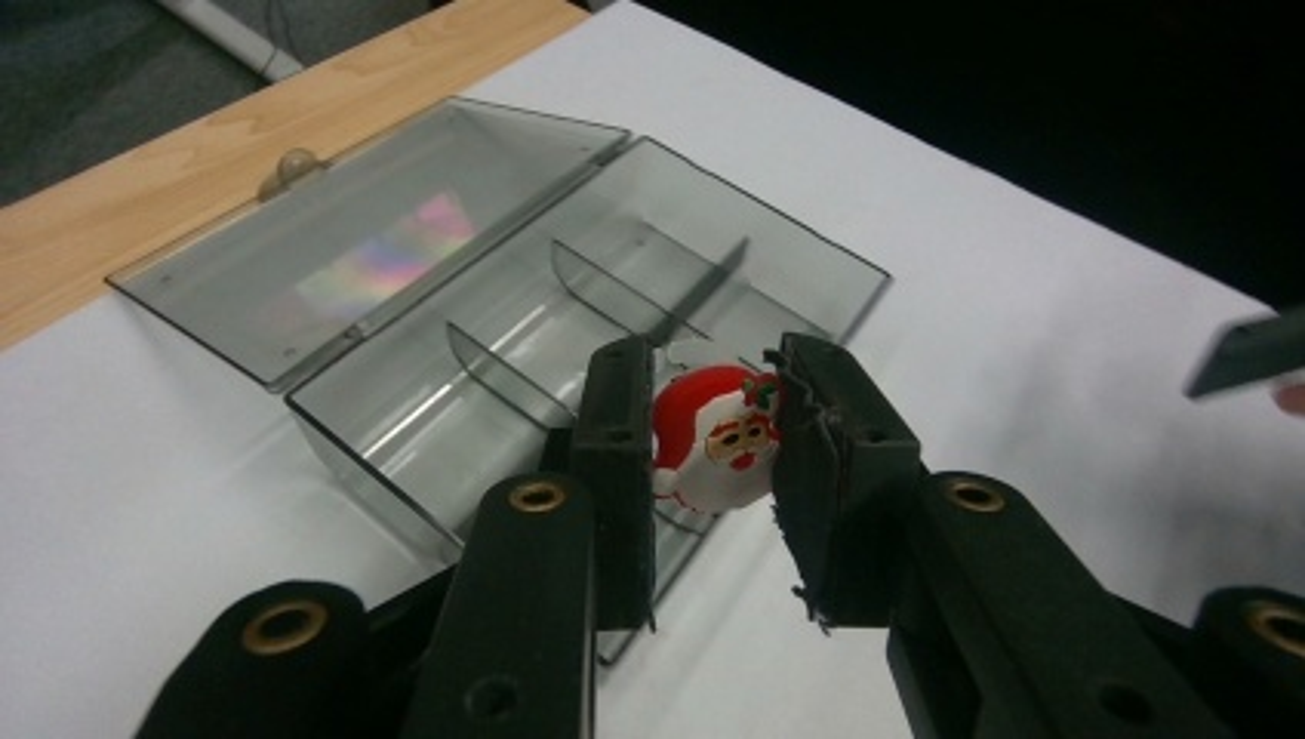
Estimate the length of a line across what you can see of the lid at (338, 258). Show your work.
Actual size ~ 18.4 cm
Opposite edges: (192, 335), (596, 125)
Size in pixels = sqrt((596 - 192)**2 + (335 - 125)**2) = 455 px
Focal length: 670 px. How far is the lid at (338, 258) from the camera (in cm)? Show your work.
Depth = focal length * actual size / size in pixels = 670 * 18.4 / 455 = 27.1 cm
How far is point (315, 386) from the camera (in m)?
0.202
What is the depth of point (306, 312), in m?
0.264
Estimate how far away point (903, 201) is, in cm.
36.2
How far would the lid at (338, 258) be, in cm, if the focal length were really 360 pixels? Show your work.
Depth = focal length * actual size / size in pixels = 360 * 18.4 / 455 = 14.6 cm
